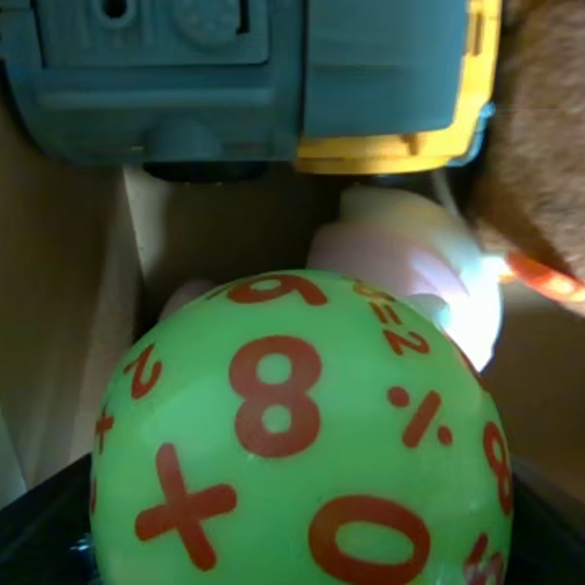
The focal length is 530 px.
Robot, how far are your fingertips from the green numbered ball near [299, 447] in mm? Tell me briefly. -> The green numbered ball near [299, 447] lies roughly 36 mm from the fingertips.
